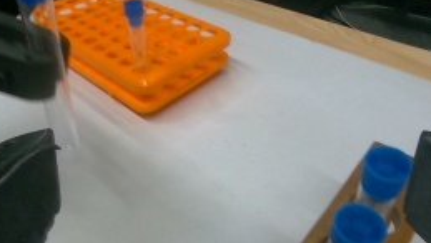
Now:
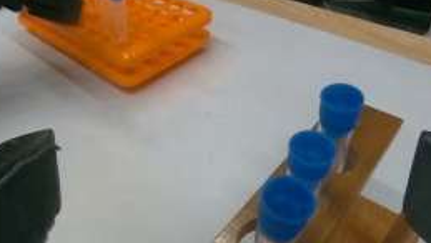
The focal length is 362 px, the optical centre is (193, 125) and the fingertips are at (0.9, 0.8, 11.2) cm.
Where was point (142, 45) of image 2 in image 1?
[161, 70]
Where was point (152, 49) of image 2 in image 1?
[171, 73]
